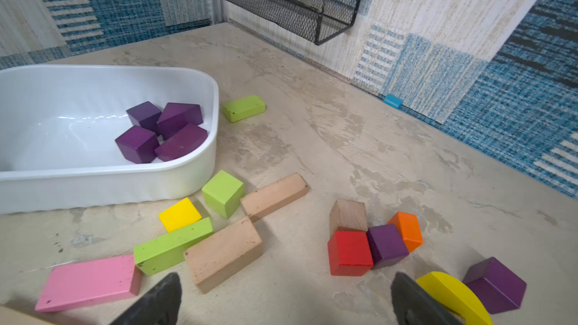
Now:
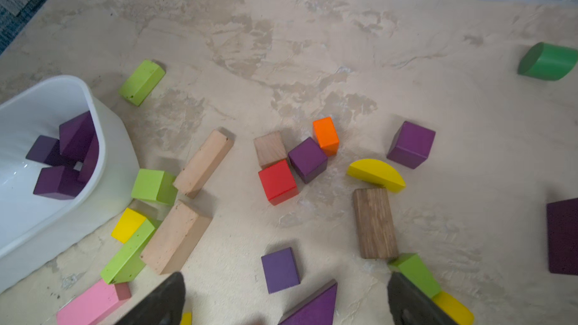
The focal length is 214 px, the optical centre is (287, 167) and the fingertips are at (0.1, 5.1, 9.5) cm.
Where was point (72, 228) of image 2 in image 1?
[129, 188]
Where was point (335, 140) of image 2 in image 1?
[418, 240]
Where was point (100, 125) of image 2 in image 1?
[216, 122]
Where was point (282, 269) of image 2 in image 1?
out of view
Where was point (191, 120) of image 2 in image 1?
[273, 155]
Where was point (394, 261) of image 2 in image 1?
out of view
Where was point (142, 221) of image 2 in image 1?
[200, 217]
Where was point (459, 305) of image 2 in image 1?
out of view
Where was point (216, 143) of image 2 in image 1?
[295, 185]
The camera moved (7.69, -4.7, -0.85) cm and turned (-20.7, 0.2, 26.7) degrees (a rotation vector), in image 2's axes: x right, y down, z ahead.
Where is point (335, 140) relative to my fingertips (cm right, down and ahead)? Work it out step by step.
Match in image 1: (418, 240)
Lens distortion: small
Without the rotation = (418, 240) rotated by (20.7, -0.2, -26.7) degrees = (417, 98)
Disparity in x = 417 − 335 = 82 px
Pixels from centre = 417 − 287 = 130 px
Depth = (focal length × move right − pixels from centre × move ahead) / disparity = (214 × 7.69 − 130 × (-0.85)) / 82 = (1645.66 − (-110.5)) / 82 = 1756.16 / 82 = 21.4 cm
Right of the camera ≈ 4.8 cm
Down from the camera ≈ -2.5 cm
From the fingertips = (right, down, depth) − fingertips = (4.8, -2.5, 21.4) − (0.1, 5.1, 9.5) = (4.7, -7.6, 11.9) cm
Between the fingers? no
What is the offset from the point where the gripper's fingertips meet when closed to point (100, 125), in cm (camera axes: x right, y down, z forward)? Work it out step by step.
Match in image 1: (216, 122)
Lens distortion: small
Without the rotation = (216, 122) rotated by (20.7, -0.2, -26.7) degrees = (173, 78)
Disparity in x = 173 − 100 = 73 px
Pixels from centre = 173 − 287 = -114 px
Depth = (focal length × move right − pixels from centre × move ahead) / disparity = (214 × 7.69 − (-114) × (-0.85)) / 73 = (1645.66 − 96.9) / 73 = 1548.76 / 73 = 21.2 cm
Right of the camera ≈ -18.5 cm
Down from the camera ≈ -3.8 cm
From the fingertips = (right, down, depth) − fingertips = (-18.5, -3.8, 21.2) − (0.1, 5.1, 9.5) = (-18.6, -8.9, 11.7) cm
Between the fingers? no
